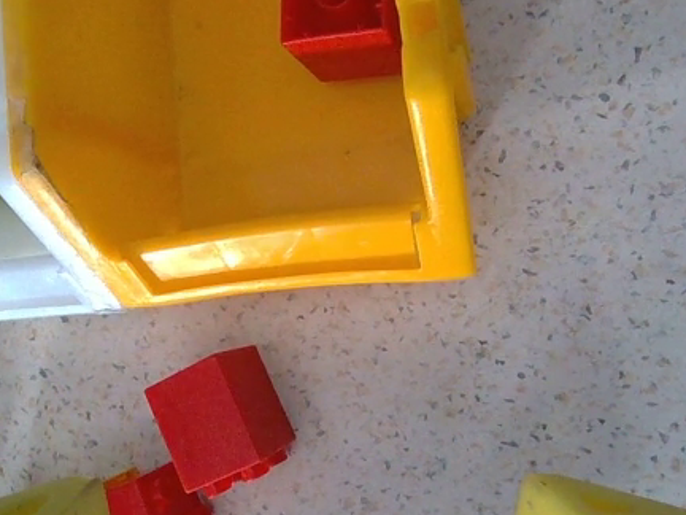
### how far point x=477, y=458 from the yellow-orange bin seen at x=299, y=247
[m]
0.093 metres

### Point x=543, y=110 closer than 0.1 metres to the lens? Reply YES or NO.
NO

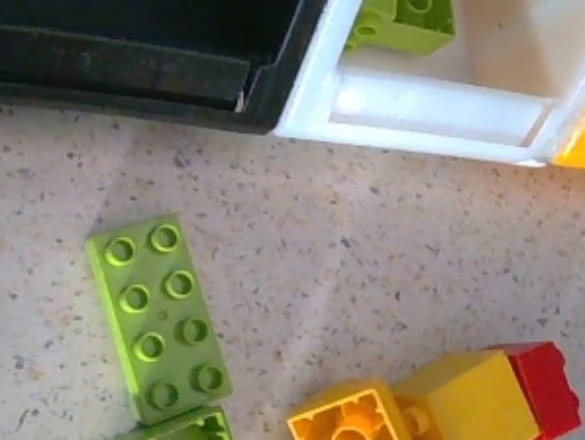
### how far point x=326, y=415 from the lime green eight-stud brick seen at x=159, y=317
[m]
0.066 metres

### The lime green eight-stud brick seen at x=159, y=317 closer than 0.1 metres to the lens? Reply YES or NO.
NO

